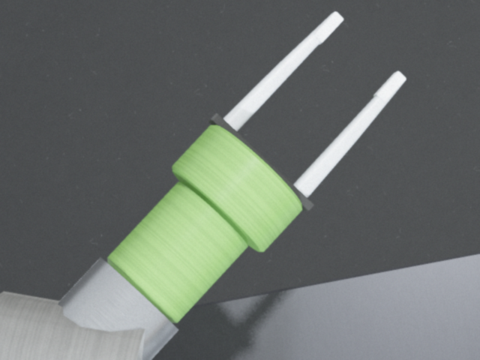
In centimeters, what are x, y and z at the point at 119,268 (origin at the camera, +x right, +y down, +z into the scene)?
(-7.6, 5.6, 105.1)

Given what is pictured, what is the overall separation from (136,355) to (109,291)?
0.046 metres

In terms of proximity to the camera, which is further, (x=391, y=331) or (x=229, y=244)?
(x=391, y=331)

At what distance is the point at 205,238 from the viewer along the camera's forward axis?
1.050m

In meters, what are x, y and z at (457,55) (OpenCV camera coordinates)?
(0.269, -0.154, 2.055)

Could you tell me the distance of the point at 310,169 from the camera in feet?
3.560

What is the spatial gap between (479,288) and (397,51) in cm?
78.8

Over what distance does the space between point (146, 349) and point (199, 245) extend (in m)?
0.074

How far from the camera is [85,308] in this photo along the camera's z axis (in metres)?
1.042

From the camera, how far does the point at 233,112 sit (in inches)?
42.53

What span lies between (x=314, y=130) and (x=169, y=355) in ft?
2.547

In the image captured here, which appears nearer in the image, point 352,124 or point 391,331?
point 352,124

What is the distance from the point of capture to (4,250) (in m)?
2.042

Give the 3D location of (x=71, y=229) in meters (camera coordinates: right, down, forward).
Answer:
(-0.207, 0.060, 2.042)

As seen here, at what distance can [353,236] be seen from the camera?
6.646ft

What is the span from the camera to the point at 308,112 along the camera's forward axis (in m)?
2.052

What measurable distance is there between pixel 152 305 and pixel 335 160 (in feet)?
0.509

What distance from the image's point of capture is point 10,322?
103.5 cm

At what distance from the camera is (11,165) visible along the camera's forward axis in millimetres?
2058
